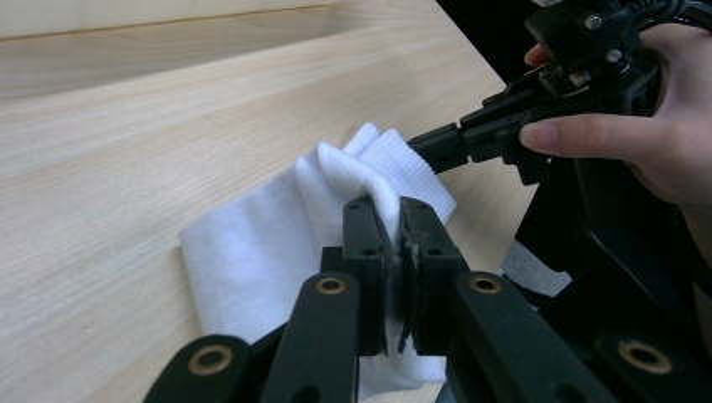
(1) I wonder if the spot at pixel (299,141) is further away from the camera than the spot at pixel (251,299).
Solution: Yep
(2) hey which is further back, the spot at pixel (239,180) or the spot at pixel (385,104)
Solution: spot at pixel (385,104)
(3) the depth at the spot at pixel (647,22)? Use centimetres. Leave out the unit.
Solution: 17
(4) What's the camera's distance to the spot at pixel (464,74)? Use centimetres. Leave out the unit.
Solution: 42
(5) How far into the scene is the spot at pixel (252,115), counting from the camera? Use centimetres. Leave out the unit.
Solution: 21
